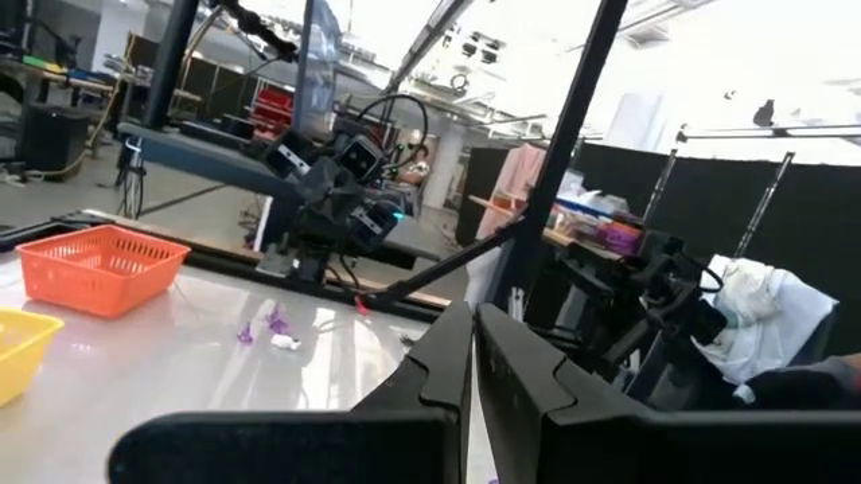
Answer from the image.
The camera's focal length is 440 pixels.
The yellow basket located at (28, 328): left or right of the hand?
Answer:
Left
In this camera frame, is the yellow basket above or below where the gripper is pointing, i.e. should it move up or down?
Answer:
Down
What's the approach distance from the fingertips to the yellow basket?
Answer:
0.196m
